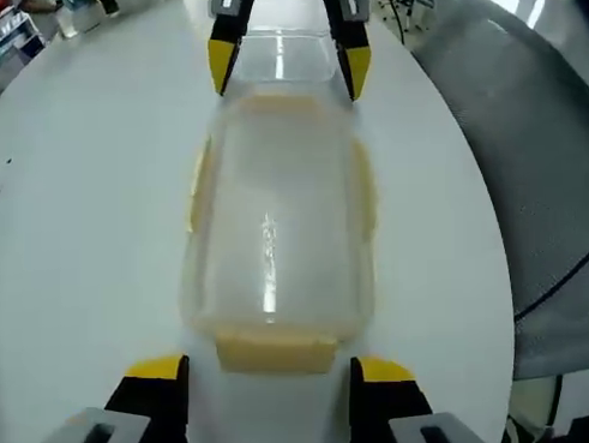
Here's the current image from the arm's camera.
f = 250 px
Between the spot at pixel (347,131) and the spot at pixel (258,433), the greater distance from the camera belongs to the spot at pixel (347,131).
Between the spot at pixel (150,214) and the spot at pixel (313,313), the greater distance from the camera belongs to the spot at pixel (150,214).
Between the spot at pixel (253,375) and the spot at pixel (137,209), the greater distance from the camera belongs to the spot at pixel (137,209).
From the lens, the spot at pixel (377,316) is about 142 mm away.
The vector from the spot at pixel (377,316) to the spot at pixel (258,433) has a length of 101 mm.
